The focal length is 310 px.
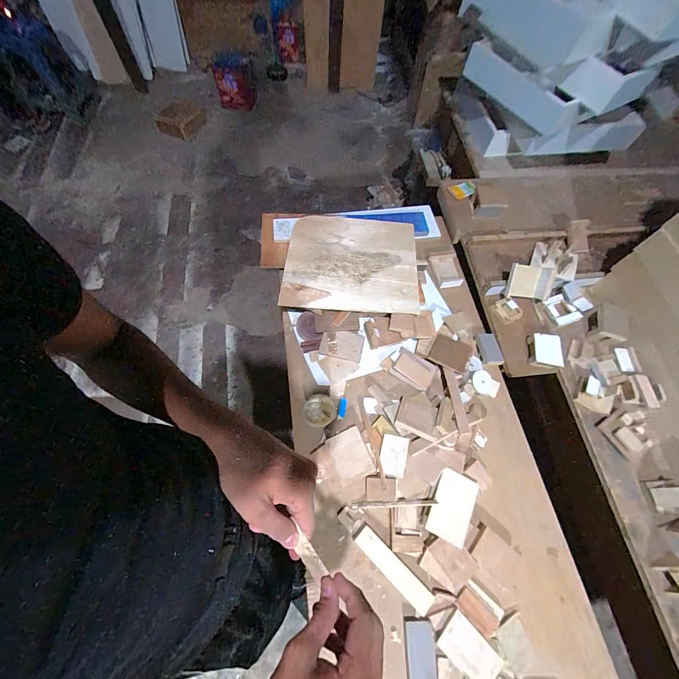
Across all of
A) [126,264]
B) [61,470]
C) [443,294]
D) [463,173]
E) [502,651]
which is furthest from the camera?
[126,264]

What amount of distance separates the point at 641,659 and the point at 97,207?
252.1 cm

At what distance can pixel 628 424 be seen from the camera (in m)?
0.666

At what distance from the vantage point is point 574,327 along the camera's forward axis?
0.791 meters

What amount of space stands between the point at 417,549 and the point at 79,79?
2.404 m

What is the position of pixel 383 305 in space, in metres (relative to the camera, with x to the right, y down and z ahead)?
(0.108, -0.084, 0.757)

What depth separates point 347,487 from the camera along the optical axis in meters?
0.643

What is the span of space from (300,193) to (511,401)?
171.8 cm

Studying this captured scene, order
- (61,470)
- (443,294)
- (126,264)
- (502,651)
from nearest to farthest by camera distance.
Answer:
(61,470)
(502,651)
(443,294)
(126,264)

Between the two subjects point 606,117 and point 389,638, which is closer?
point 389,638

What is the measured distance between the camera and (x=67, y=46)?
5.563 ft

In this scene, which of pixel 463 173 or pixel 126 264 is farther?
pixel 126 264

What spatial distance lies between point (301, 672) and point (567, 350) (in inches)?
32.24

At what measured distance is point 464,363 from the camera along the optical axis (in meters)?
0.720

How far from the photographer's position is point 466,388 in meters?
0.696

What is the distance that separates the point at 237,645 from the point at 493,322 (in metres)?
0.831

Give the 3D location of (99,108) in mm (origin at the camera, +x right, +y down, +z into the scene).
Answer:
(-1232, -1185, 1589)

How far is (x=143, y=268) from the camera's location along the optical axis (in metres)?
1.676

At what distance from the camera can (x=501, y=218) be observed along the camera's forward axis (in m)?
0.913

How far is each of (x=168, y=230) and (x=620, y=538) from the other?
211.6 cm

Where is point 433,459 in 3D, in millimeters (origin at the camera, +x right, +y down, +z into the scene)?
(192, 246, 634)

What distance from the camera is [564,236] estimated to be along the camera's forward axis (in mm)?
879

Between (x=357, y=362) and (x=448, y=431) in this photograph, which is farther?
(x=357, y=362)
